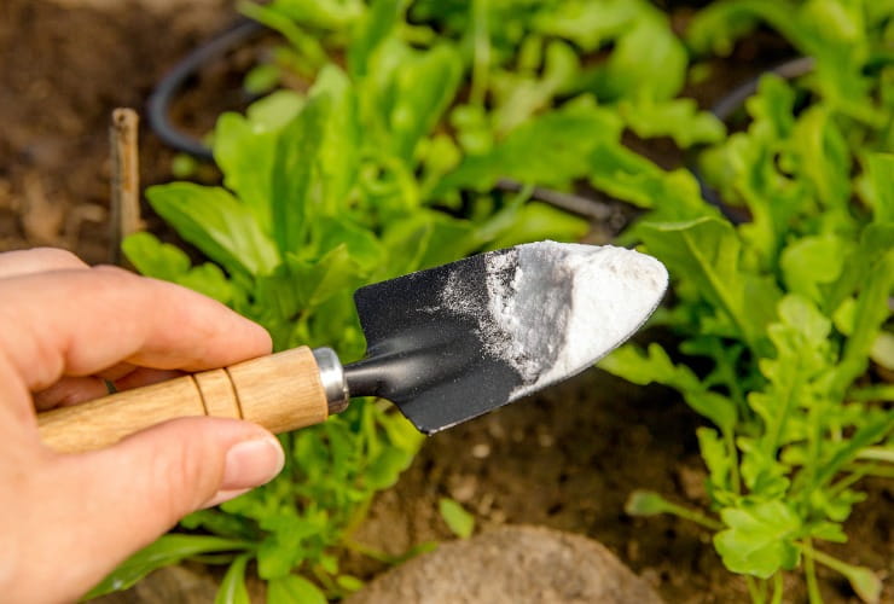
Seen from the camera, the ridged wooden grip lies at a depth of 15.4 inches.
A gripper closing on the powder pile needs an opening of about 1.5 inches.
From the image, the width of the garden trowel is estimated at 1.7 inches.
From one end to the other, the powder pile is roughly 2.4 inches.
